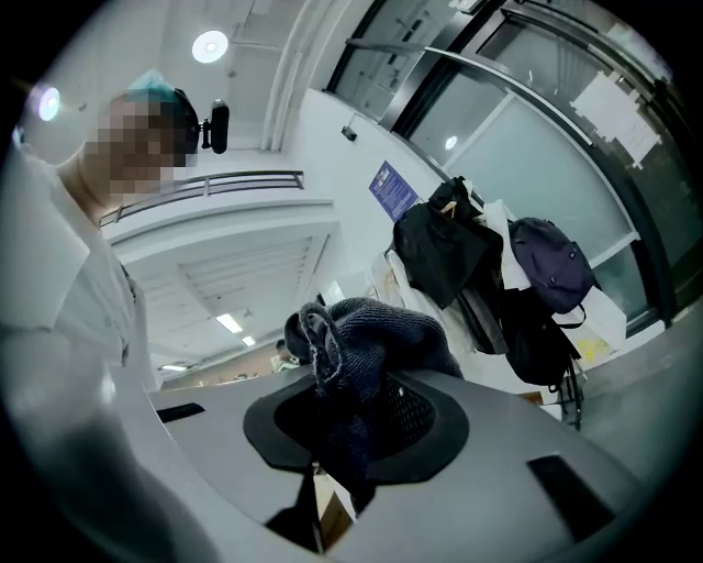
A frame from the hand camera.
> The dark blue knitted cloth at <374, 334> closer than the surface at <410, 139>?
yes
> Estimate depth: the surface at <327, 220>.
183.0 centimetres
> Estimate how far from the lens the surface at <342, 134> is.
142.6 centimetres
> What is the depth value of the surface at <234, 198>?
134.1 centimetres
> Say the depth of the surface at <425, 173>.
94.2 centimetres
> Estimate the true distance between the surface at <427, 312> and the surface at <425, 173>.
88.6 centimetres
